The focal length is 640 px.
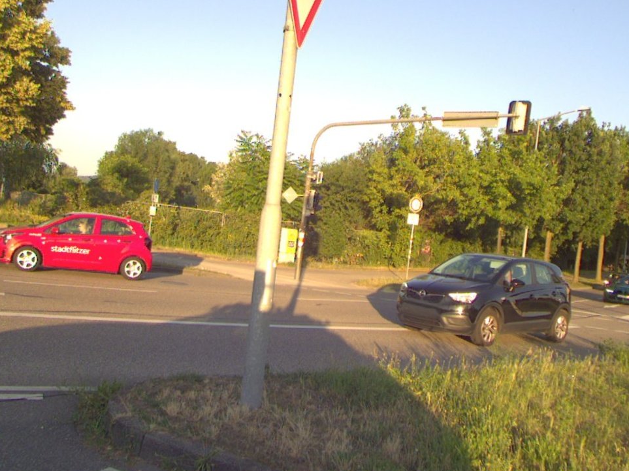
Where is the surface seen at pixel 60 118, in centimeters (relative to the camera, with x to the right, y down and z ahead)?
(-949, -422, 2371)

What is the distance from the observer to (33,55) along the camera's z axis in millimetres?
18811

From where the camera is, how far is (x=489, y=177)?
34355 mm

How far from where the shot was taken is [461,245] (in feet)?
137

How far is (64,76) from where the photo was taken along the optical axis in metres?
21.9

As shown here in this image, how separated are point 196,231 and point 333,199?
7074 millimetres

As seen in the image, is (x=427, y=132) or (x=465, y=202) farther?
(x=465, y=202)

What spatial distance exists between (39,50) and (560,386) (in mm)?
18038

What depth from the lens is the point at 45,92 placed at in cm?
2192

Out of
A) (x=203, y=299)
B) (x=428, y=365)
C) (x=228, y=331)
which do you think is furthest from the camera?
(x=203, y=299)

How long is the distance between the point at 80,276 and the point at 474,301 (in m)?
8.97

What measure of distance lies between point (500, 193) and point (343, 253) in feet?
27.7

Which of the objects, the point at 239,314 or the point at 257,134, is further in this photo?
the point at 257,134

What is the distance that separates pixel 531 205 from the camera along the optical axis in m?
34.8

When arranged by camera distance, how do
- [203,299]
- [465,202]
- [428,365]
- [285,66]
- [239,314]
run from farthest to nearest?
[465,202] → [203,299] → [239,314] → [428,365] → [285,66]

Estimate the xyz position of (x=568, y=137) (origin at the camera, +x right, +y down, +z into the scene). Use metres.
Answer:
(15.68, -5.86, 40.43)

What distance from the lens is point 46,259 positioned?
14481 mm

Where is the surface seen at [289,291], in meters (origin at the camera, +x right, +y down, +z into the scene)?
(-0.73, 1.51, 18.22)

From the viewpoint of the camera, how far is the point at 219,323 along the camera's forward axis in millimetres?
10242

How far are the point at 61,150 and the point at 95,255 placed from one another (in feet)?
130

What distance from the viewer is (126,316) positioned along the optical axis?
9710 mm

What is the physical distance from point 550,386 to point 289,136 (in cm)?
393

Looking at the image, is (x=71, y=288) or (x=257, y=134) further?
(x=257, y=134)
